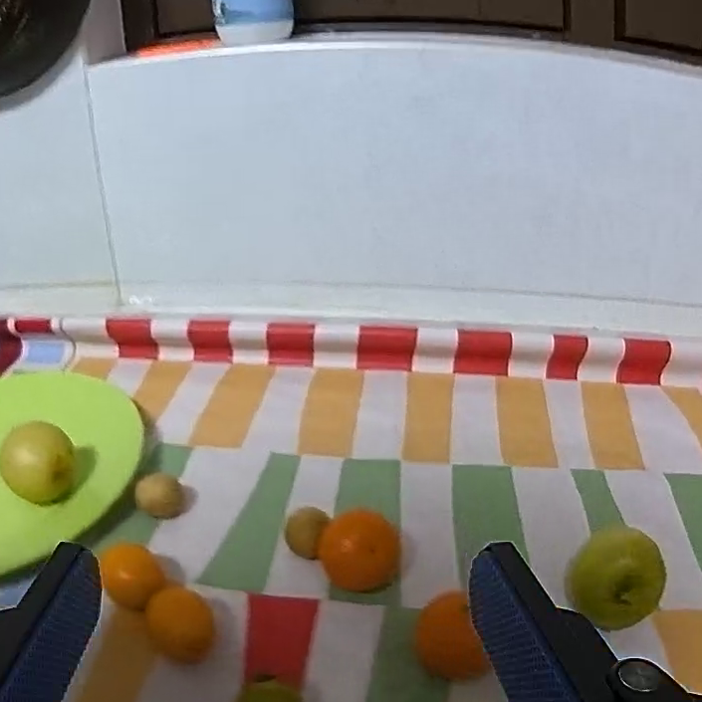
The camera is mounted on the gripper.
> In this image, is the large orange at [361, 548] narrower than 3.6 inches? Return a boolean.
true
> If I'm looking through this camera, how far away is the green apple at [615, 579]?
The range from the camera to the green apple at [615, 579] is 9.5 inches.
